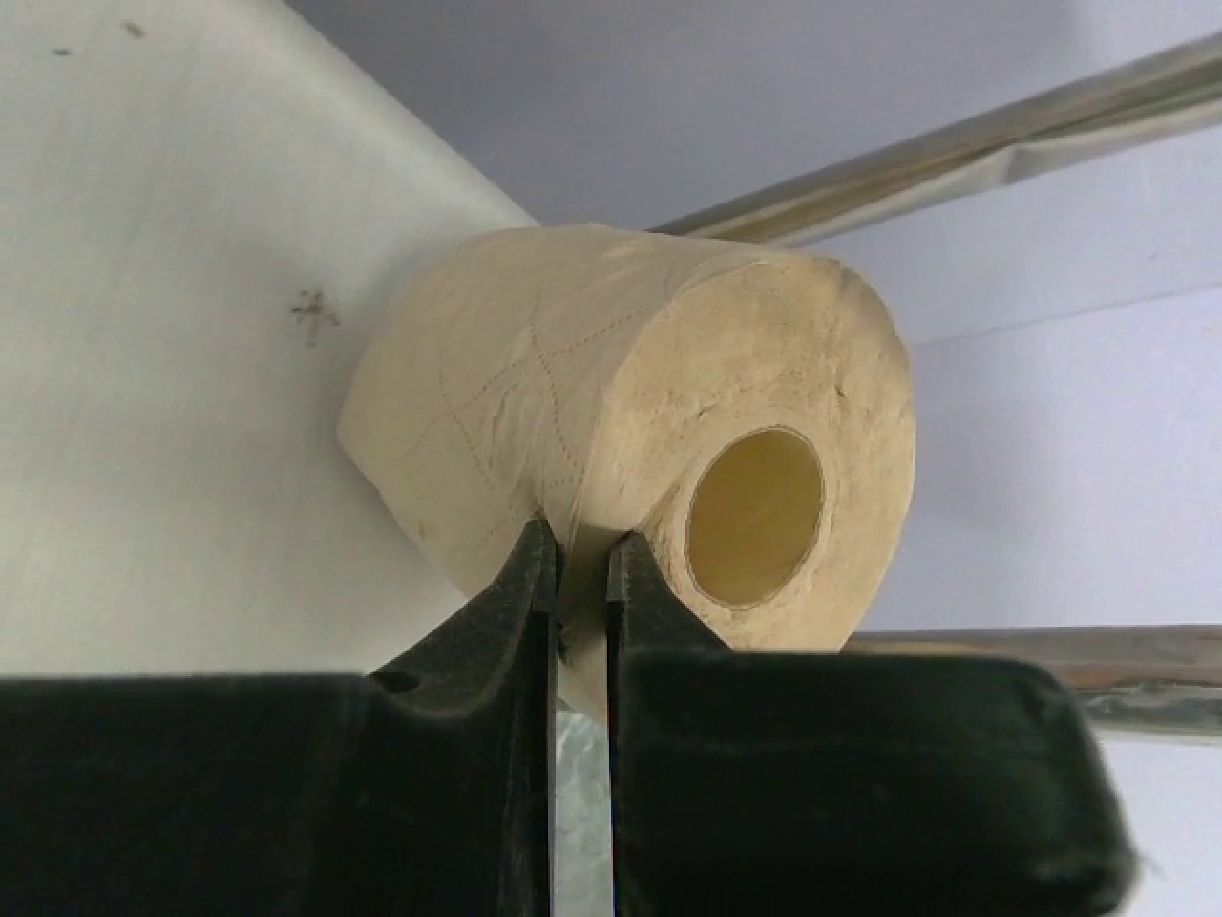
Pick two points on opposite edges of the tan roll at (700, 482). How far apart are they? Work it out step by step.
True span ≈ 15.5 cm
Endpoints: (340, 439), (905, 507)
Span in the image = sqrt((905 - 340)^2 + (507 - 439)^2) = 569 px
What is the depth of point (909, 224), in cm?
38.1
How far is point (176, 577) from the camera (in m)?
0.17
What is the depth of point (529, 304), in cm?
16.2
